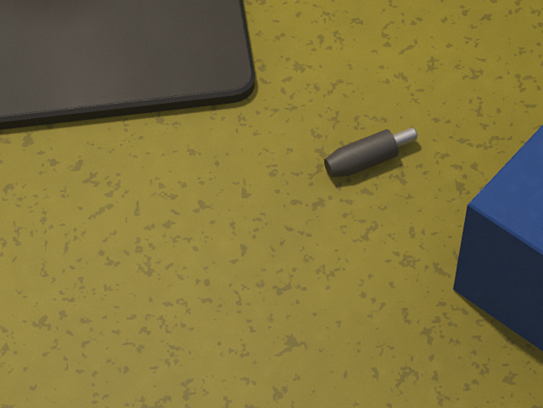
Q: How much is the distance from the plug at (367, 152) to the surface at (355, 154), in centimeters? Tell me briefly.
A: It comes to 0.5 cm.
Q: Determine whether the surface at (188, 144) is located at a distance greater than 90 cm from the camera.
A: no
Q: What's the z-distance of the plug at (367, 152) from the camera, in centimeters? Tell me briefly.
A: Roughly 59.7 cm.
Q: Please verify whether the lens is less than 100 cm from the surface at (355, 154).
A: yes
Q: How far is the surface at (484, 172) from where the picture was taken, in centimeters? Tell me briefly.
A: 60.4 cm from the camera.
